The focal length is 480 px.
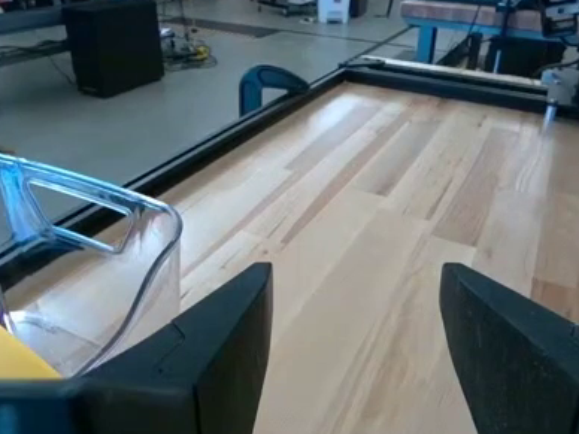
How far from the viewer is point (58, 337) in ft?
0.991

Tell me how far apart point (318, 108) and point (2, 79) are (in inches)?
149.51

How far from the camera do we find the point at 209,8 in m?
5.386

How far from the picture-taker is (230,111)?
310.1cm

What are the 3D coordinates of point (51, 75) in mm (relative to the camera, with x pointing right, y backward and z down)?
(-1815, -3765, -1088)

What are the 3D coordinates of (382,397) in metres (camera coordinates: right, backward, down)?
(0.051, -0.261, 0.098)

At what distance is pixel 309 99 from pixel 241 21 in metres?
4.922

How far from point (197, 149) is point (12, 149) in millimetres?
2493

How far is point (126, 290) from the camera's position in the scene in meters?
0.340

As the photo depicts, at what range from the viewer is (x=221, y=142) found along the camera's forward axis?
52.4 cm

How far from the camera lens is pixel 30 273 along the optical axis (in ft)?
1.160

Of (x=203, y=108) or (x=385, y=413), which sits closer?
(x=385, y=413)

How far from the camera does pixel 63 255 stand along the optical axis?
373 millimetres

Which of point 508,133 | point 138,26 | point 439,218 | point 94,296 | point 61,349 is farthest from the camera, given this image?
point 138,26

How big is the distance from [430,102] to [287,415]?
1.805 ft

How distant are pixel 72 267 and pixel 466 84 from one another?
2.069ft

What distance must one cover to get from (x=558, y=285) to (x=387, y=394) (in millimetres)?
166

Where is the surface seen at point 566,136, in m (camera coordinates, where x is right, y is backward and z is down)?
(0.348, -0.581, -0.101)

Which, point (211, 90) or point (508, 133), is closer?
point (508, 133)

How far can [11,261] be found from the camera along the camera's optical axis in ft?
1.124

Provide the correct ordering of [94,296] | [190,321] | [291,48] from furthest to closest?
[291,48]
[94,296]
[190,321]

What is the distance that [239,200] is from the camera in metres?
0.445

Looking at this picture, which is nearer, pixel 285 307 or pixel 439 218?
pixel 285 307
